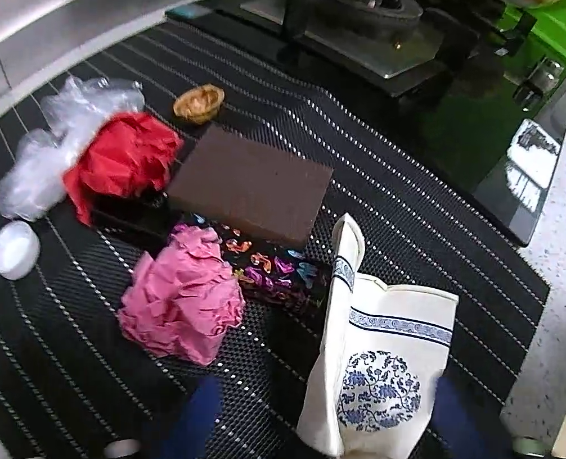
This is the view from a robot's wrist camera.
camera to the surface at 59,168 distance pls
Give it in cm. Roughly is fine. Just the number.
16

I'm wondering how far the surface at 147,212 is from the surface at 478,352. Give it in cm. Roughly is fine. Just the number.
19

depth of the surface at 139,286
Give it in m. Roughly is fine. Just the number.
0.13

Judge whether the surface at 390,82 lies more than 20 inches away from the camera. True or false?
False

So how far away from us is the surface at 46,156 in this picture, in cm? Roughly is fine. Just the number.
16

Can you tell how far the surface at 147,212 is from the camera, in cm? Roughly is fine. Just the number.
16

